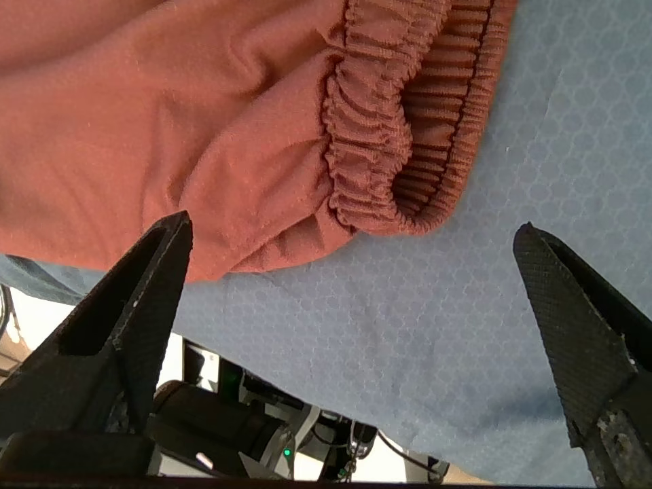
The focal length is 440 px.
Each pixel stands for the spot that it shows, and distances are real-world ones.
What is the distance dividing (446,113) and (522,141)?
0.100 ft

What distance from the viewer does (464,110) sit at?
0.156m

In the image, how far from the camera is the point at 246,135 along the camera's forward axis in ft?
0.566

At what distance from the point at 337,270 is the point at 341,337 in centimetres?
3.8

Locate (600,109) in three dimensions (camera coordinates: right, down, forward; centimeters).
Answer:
(9.2, -4.5, 14.8)

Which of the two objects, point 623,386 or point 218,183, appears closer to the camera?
point 623,386

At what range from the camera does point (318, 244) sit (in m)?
0.186

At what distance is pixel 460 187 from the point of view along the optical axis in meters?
0.164

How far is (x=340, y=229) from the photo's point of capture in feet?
0.576

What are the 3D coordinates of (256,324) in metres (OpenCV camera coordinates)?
(-0.039, 0.045, 0.244)

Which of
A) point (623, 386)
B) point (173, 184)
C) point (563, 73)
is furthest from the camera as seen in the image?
point (173, 184)

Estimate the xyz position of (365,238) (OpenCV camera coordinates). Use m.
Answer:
(0.017, -0.003, 0.195)

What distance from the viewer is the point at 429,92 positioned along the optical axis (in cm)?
15.5

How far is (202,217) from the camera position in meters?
0.202

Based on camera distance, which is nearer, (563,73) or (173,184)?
(563,73)

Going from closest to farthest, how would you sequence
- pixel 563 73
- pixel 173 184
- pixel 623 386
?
pixel 623 386, pixel 563 73, pixel 173 184

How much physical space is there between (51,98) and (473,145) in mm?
202

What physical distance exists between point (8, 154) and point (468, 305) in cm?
26.1

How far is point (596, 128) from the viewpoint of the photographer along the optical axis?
0.150 m

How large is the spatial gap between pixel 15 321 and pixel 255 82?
140.0 cm

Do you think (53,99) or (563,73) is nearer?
(563,73)

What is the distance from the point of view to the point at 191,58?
17.7 cm

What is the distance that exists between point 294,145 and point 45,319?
4.154 ft
